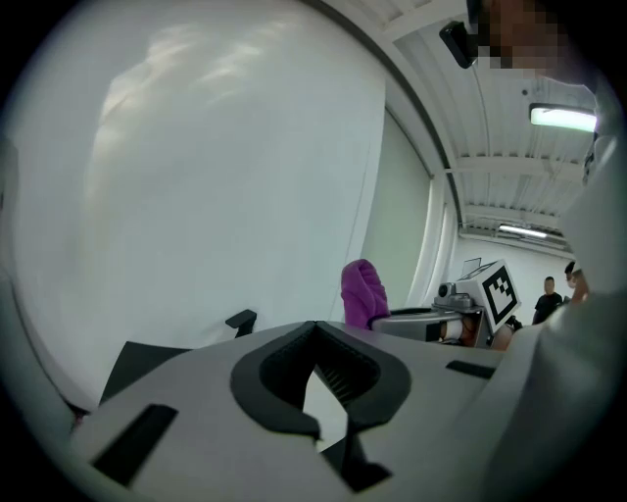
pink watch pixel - Not in view
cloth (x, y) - (x=363, y=293)
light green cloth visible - N
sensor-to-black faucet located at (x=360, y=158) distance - Not in the image
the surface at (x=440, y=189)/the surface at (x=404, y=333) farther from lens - The surface at (x=440, y=189)
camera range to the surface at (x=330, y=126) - 52.1 cm
